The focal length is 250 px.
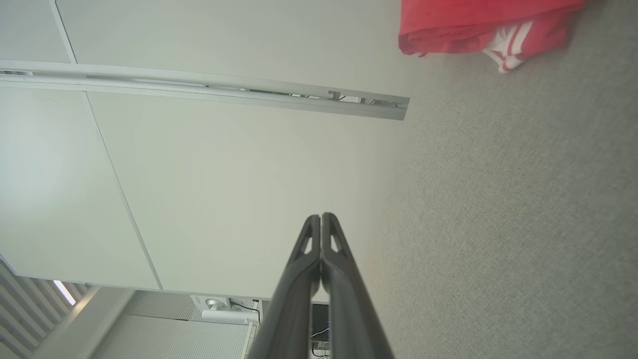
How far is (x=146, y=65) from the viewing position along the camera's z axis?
21.33 inches

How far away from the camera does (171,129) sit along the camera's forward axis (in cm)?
61.8

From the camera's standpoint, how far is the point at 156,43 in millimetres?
517

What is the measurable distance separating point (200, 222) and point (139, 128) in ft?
1.010

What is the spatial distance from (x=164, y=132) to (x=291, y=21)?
1.348 feet

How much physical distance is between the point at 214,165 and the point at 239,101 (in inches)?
7.48

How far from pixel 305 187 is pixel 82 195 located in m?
0.684

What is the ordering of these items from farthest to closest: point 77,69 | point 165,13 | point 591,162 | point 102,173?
1. point 102,173
2. point 77,69
3. point 165,13
4. point 591,162

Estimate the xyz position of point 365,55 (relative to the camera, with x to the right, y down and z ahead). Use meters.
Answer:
(0.109, -0.328, 0.557)

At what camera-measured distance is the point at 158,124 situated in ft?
2.007

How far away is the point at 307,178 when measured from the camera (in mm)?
697

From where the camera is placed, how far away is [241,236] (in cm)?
79.7

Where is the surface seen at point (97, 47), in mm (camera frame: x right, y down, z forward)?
(-484, -335, 519)

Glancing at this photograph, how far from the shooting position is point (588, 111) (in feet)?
0.414

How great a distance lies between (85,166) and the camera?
682 mm

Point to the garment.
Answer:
(473, 25)

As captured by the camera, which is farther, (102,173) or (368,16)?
(102,173)

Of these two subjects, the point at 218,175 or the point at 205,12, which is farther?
the point at 218,175
